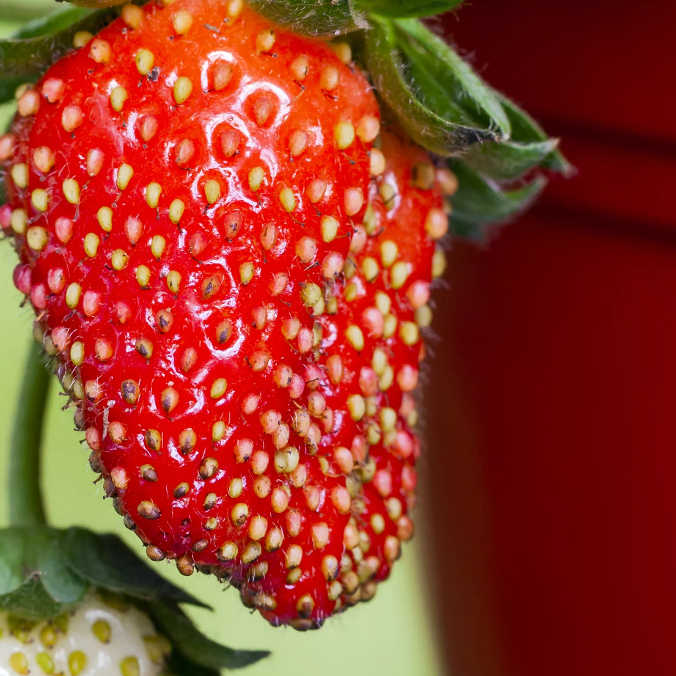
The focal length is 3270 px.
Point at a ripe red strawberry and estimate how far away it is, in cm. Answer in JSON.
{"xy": [233, 292], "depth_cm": 19.5}
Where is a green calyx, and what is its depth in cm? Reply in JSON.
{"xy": [23, 595], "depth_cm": 21.0}
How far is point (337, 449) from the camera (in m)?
0.200
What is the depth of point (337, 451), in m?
0.200
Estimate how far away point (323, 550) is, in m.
0.200
